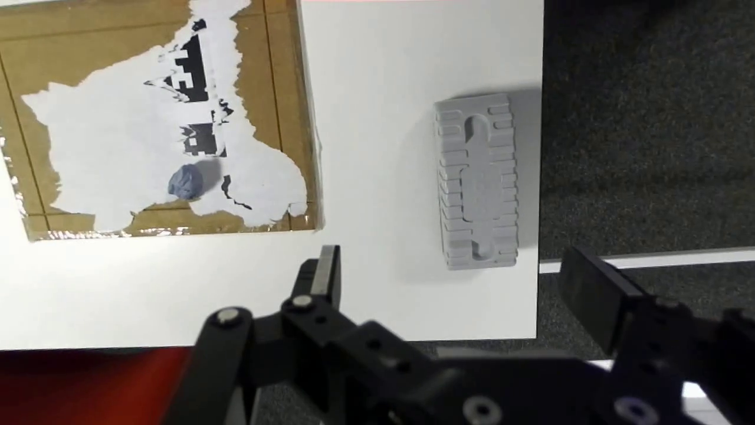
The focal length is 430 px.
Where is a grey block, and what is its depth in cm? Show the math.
Position in the image: (481, 186)
Opposite edges: (473, 95), (481, 268)
Size in the image = sqrt((481 - 473)^2 + (268 - 95)^2) = 173 px
Actual size ≈ 13.4 cm
Depth = focal length * actual size / size in the image = 430 * 13.4 / 173 = 33.3 cm
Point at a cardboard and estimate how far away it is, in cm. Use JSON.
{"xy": [282, 88], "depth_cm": 36.1}
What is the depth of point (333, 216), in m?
0.394
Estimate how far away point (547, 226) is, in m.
1.238
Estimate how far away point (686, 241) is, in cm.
120.5
